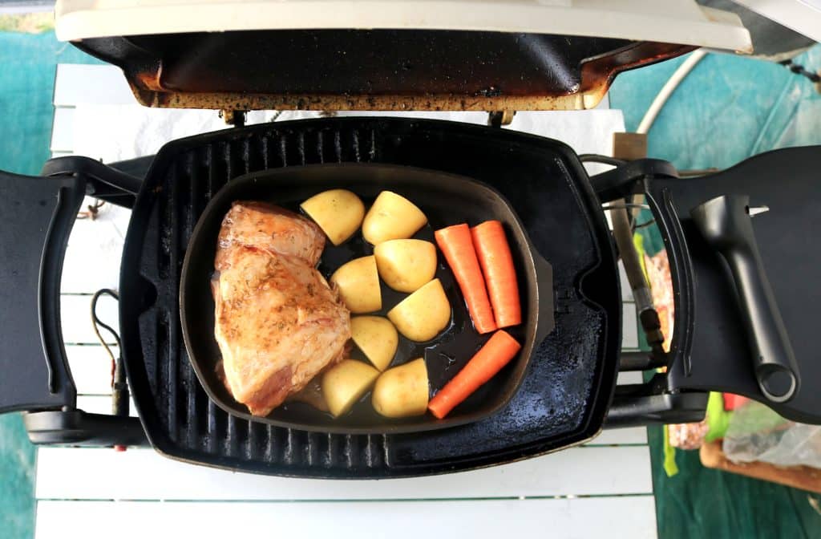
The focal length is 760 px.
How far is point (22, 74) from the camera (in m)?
1.180
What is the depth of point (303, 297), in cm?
72.2
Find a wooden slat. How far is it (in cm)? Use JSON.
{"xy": [248, 485], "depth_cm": 88.3}
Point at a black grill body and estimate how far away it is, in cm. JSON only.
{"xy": [440, 146], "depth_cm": 79.5}
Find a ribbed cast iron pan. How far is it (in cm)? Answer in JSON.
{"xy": [439, 350], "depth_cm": 78.3}
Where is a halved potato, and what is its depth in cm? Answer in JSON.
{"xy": [422, 312], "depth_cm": 76.0}
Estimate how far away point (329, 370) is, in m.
0.747
